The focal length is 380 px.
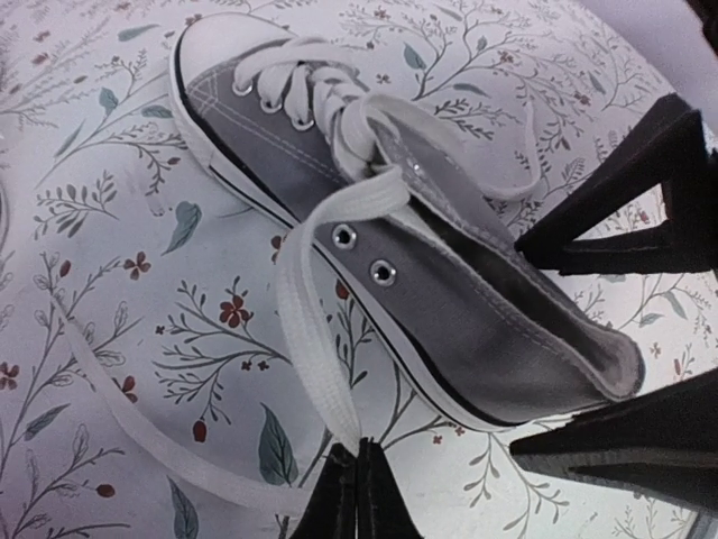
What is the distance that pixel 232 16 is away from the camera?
16.4 cm

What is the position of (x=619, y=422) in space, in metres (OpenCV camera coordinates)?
(0.051, 0.031, 0.058)

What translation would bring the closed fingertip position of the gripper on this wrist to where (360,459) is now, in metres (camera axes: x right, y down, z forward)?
(0.001, -0.006, -0.011)

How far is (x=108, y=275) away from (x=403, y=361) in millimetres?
131

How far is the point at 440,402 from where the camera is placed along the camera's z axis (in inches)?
5.38

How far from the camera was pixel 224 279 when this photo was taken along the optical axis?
0.506 feet

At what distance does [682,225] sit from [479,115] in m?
0.153

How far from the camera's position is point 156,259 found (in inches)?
5.97

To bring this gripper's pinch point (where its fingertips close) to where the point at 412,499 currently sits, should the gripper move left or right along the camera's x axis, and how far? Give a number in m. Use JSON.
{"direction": "right", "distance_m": 0.022}

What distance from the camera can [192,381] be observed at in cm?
13.5

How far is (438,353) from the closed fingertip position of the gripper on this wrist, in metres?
0.043

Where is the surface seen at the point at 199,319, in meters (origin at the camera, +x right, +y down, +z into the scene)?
(-0.063, 0.022, 0.145)

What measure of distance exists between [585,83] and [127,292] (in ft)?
1.241

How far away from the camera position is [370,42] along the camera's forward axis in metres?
0.238

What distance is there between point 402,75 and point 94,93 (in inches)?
7.78

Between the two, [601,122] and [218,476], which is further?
[601,122]

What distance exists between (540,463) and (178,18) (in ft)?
1.058

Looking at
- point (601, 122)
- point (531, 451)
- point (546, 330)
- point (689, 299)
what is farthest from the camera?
point (601, 122)

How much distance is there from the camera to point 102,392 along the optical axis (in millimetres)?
125

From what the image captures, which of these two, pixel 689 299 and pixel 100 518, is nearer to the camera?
pixel 100 518

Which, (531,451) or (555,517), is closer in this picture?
(531,451)

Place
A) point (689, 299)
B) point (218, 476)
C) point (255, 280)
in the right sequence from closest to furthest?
point (218, 476)
point (255, 280)
point (689, 299)

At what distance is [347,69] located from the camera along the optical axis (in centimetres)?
14.1

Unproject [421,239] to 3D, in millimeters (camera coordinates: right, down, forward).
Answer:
(19, -7, 112)

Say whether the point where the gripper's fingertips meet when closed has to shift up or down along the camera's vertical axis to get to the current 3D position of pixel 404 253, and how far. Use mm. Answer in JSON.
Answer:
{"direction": "up", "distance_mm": 55}

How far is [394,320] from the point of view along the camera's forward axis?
5.12 inches

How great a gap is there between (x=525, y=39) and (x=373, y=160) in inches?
11.47
